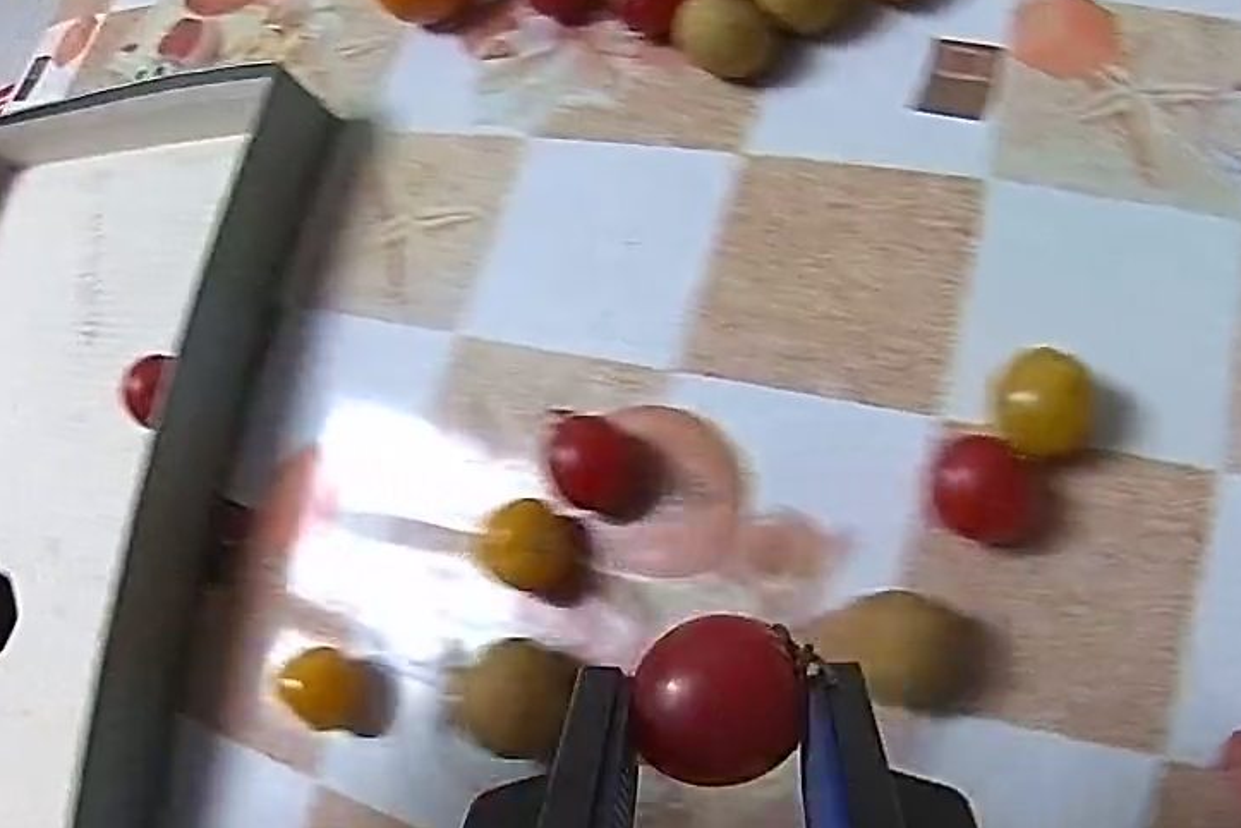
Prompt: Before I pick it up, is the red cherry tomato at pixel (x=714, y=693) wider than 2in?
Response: no

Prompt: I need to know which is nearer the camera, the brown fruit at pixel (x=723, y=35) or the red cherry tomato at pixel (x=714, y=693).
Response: red cherry tomato

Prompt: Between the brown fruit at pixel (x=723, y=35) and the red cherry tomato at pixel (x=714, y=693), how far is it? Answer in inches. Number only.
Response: 8.0

